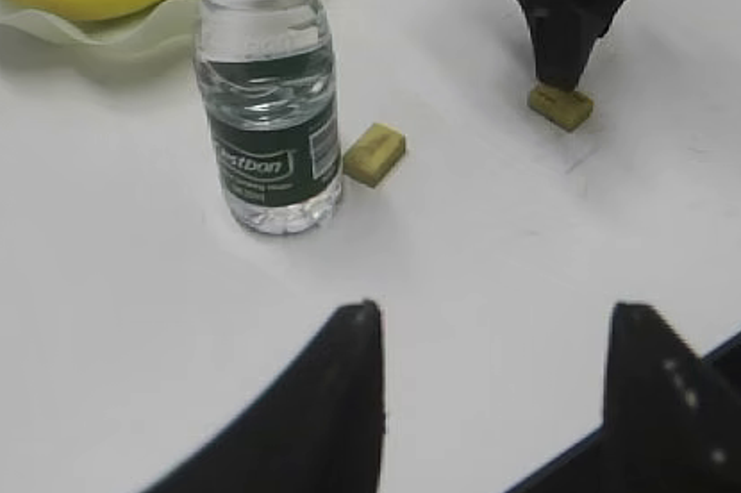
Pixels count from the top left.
**Question:** How far in the gripper's pointing direction does the plate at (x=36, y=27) lie beyond the fingertips? Tell me briefly.
**Answer:** Around 0.367 m to go.

**Question:** Give the straight-line distance between the bottle and the tool tip. Tell me briefly.
**Answer:** Looks like 0.261 m.

**Question:** Where does the plate sit, left or right, with respect to the gripper? Tell me briefly.
**Answer:** Left, no doubt.

